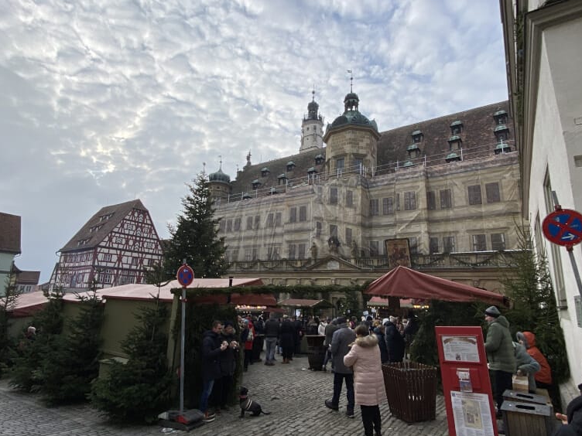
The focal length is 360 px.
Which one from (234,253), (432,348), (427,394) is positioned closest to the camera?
(427,394)

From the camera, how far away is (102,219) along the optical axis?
51.3 metres

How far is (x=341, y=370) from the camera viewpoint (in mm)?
7258

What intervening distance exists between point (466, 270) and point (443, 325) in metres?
18.1

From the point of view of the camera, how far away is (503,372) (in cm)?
593

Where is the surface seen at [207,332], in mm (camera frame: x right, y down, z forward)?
(-1736, 2363, 7494)

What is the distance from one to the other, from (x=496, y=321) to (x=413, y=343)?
3489 mm

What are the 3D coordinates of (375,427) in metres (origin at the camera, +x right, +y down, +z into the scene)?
(1.36, 3.35, 5.76)

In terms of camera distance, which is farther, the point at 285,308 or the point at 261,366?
the point at 285,308

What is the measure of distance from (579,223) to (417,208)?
2817cm

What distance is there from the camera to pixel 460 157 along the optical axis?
3136 cm

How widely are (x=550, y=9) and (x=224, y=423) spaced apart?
9.03m

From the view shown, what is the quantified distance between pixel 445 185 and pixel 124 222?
126 feet

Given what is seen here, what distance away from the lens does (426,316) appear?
30.3ft

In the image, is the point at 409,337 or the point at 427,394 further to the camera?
the point at 409,337

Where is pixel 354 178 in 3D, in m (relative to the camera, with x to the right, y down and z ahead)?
(5.93, -3.63, 33.45)

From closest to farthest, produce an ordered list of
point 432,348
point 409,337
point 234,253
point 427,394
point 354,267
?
point 427,394, point 432,348, point 409,337, point 354,267, point 234,253

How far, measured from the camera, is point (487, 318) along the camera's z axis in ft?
20.3

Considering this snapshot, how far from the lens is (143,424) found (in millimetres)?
6816

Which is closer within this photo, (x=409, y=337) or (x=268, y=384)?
(x=268, y=384)

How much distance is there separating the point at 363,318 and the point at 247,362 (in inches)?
451

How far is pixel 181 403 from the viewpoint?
6.77 meters

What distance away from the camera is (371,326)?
16658 millimetres
